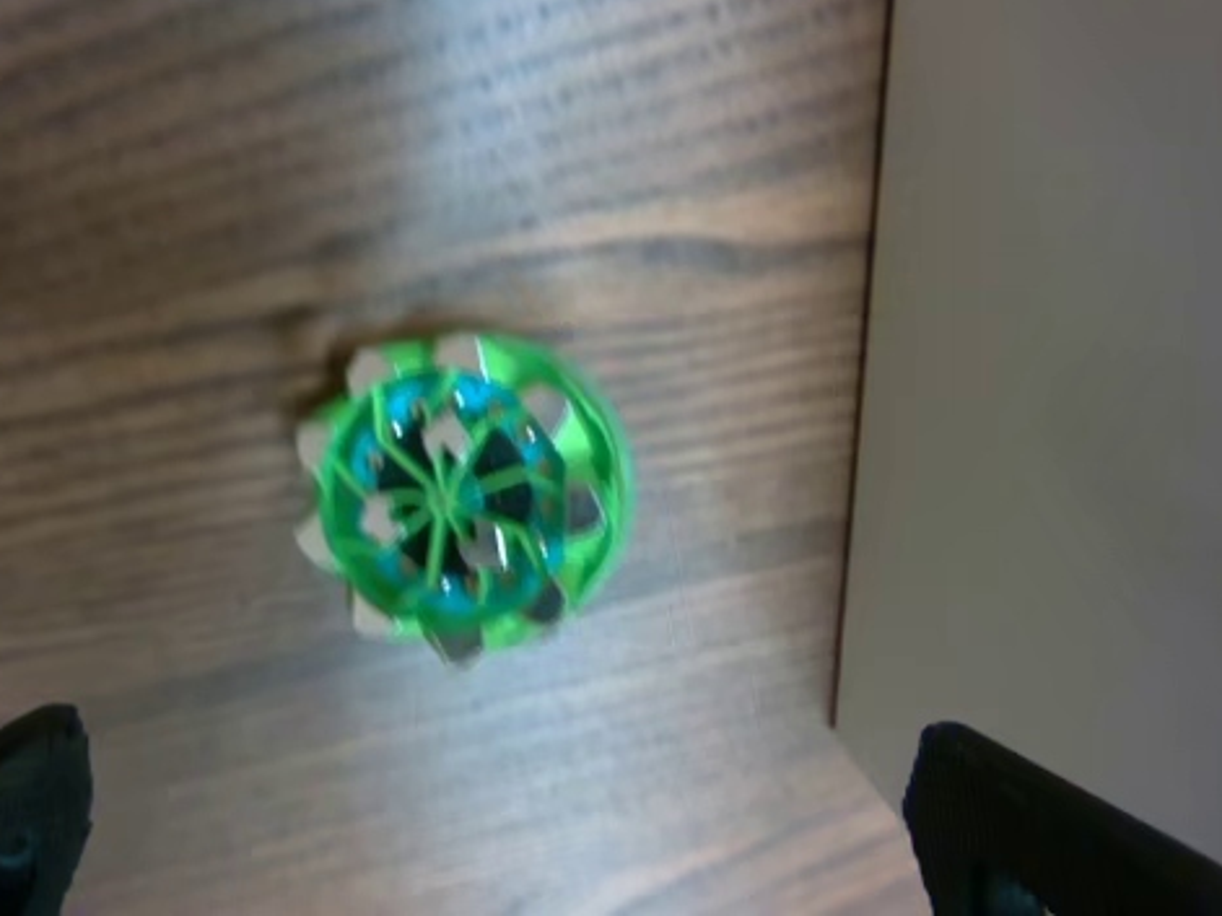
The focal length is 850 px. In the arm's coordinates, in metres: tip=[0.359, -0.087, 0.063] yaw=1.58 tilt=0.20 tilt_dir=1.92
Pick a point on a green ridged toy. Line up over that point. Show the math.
Green ridged toy: at (468, 463)
Spot straight below the gripper: (454, 578)
Gap right in the picture ~ 0.003 m
Gap up in the picture ~ 0.018 m
Picture right, in the arm's axes = (cos(yaw), sin(yaw)) = (cos(1.58), sin(1.58)) = (-0.009, 1.000)
Picture up, in the arm's axes = (-sin(yaw), cos(yaw)) = (-1.000, -0.009)
Move = gap right * picture right + gap up * picture up = 0.003 * (-0.009, 1.000) + 0.018 * (-1.000, -0.009) = (-0.018, 0.003) m
Target = tip + move = (0.359, -0.087) + (-0.018, 0.003) = (0.341, -0.084) m
Length of the move = sqrt((-0.018)**2 + 0.003**2) = 0.018 m
Lined up before the move (within 0.02 m)? 0.018 < 0.02, so yes
